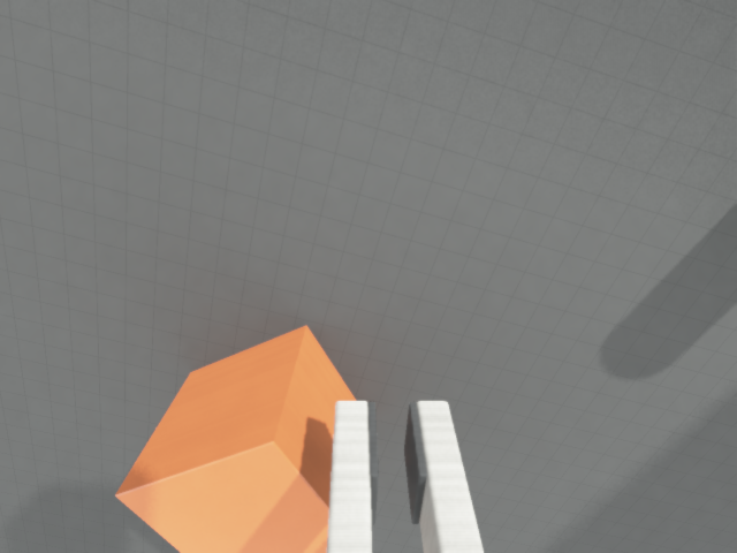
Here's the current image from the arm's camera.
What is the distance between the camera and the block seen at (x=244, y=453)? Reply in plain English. Maybe 103 mm.
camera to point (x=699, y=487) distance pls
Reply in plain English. 180 mm, roughly.
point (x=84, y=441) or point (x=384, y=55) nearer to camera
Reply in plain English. That's point (x=384, y=55).
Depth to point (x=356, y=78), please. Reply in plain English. Maybe 110 mm.
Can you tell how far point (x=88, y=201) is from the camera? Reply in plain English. Depth: 128 mm.
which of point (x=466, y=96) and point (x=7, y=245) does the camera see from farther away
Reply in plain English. The farther one is point (x=7, y=245).
